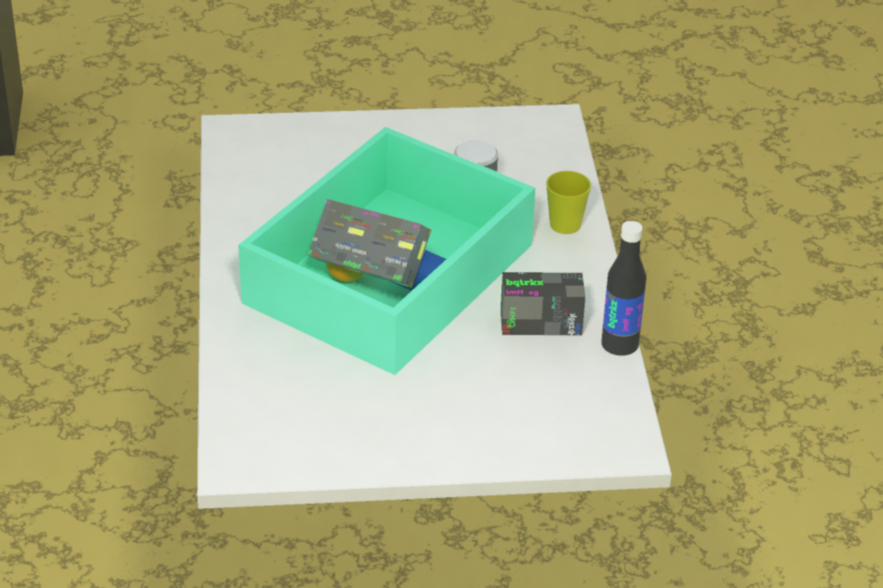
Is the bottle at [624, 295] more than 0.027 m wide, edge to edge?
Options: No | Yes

Yes

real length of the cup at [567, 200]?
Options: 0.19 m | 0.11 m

0.11 m

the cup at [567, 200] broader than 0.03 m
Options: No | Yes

Yes

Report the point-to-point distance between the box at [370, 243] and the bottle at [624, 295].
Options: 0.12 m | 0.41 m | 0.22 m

0.41 m

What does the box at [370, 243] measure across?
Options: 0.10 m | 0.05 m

0.10 m

